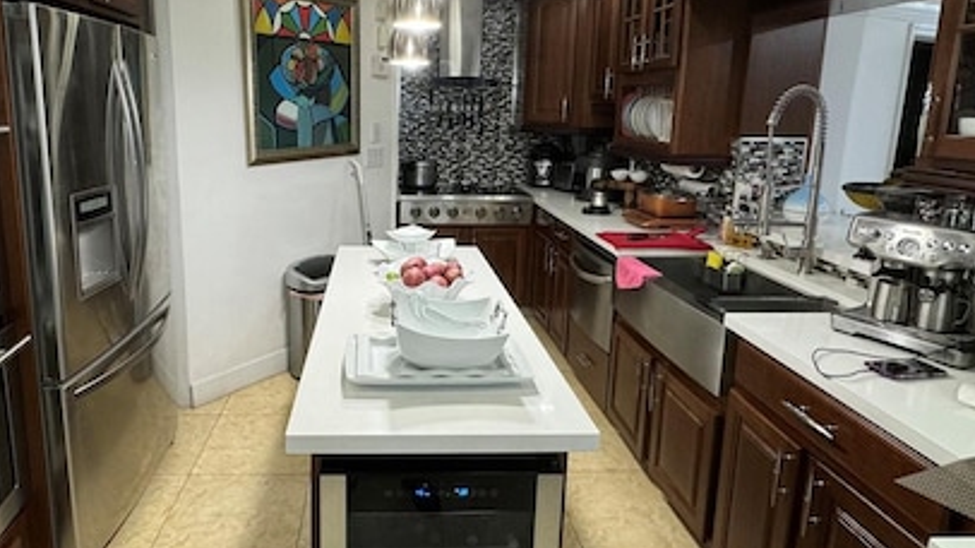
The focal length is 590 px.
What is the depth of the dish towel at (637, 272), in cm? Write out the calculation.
Opposite edges: (613, 274), (661, 274)
Real size ≈ 19.5 cm
Apparent size = 661 − 613 = 48 px
Distance from the camera = focal length × real size / apparent size = 590 × 19.5 / 48 = 239.7 cm
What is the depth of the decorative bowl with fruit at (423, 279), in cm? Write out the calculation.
Opposite edges: (382, 275), (465, 279)
Real size ≈ 22.9 cm
Apparent size = √((465 − 382)² + (279 − 275)²) = 83 px
Distance from the camera = focal length × real size / apparent size = 590 × 22.9 / 83 = 162.8 cm
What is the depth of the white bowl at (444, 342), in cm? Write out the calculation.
Opposite edges: (396, 343), (504, 351)
Real size ≈ 23.8 cm
Apparent size = √((504 − 396)² + (351 − 343)²) = 108 px
Distance from the camera = focal length × real size / apparent size = 590 × 23.8 / 108 = 130.0 cm
